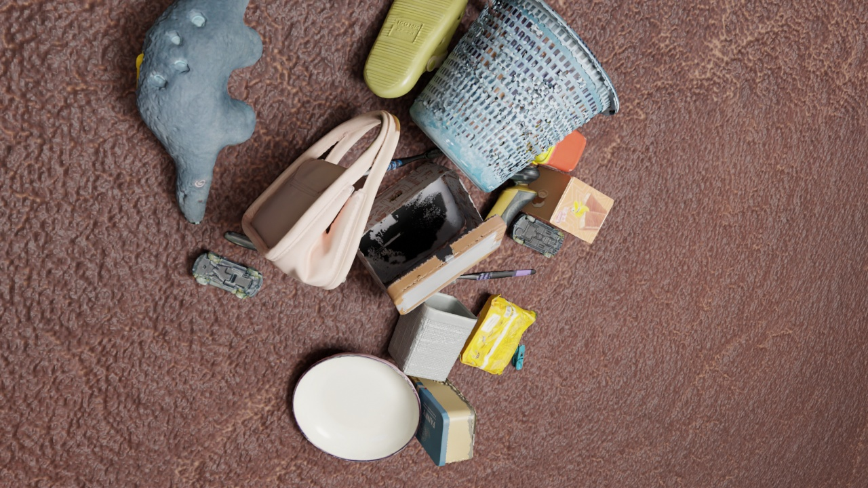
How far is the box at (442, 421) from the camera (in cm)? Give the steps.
Opposite edges: (434, 380), (443, 466)
True span ≈ 13.0 cm
Span in the image = √((443 - 434)² + (466 - 380)²) = 86 px
Focal length ≈ 620 px
Depth = focal length · true span / span in the image = 620 · 13.0 / 86 = 93.7 cm
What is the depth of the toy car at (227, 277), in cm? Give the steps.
Opposite edges: (194, 262), (260, 288)
True span ≈ 9.4 cm
Span in the image = √((260 - 194)² + (288 - 262)²) = 71 px
Depth = focal length · true span / span in the image = 620 · 9.4 / 71 = 82.1 cm
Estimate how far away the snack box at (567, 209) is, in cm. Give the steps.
Opposite edges: (528, 185), (604, 221)
True span ≈ 13.1 cm
Span in the image = √((604 - 528)² + (221 - 185)²) = 84 px
Depth = focal length · true span / span in the image = 620 · 13.1 / 84 = 96.7 cm
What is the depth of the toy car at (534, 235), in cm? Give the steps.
Opposite edges: (512, 223), (560, 247)
True span ≈ 8.8 cm
Span in the image = √((560 - 512)² + (247 - 223)²) = 54 px
Depth = focal length · true span / span in the image = 620 · 8.8 / 54 = 101.0 cm
